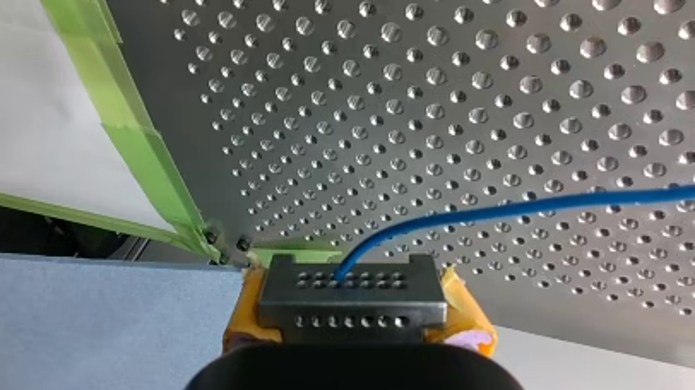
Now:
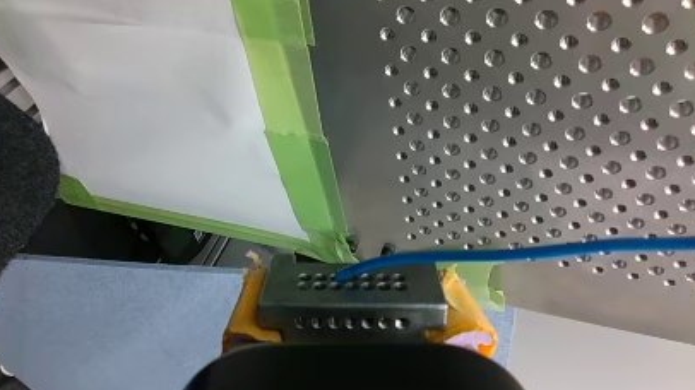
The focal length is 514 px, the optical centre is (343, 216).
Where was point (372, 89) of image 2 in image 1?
[183, 87]
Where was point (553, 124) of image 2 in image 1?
[340, 122]
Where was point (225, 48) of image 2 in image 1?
[46, 44]
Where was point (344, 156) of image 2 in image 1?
[179, 150]
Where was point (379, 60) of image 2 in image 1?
[181, 59]
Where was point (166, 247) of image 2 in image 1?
[83, 241]
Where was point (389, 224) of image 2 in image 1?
[237, 216]
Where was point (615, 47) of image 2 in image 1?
[367, 53]
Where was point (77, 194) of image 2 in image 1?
out of view
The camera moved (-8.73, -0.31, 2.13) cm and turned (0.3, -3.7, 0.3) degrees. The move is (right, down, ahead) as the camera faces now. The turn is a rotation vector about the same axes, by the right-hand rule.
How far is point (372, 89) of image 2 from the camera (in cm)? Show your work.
Match in image 1: (183, 87)
Lens distortion: small
Corrected for the turn = (183, 87) rotated by (-0.3, 3.7, -0.3) degrees = (218, 93)
Disparity in x = 218 − 372 = -154 px
Pixels from centre = 218 − 343 = -125 px
Depth = (focal length × move right − pixels from centre × move ahead) / disparity = (514 × (-8.73) − (-125) × 2.13) / (-154) = (-4487.22 − (-266.25)) / (-154) = -4220.97 / (-154) = 27.4 cm
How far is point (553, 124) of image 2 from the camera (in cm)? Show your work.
Match in image 1: (340, 122)
Lens distortion: small
Corrected for the turn = (340, 122) rotated by (-0.3, 3.7, -0.3) degrees = (373, 125)
Disparity in x = 373 − 553 = -180 px
Pixels from centre = 373 − 343 = 30 px
Depth = (focal length × move right − pixels from centre × move ahead) / disparity = (514 × (-8.73) − 30 × 2.13) / (-180) = (-4487.22 − 63.9) / (-180) = -4551.12 / (-180) = 25.3 cm
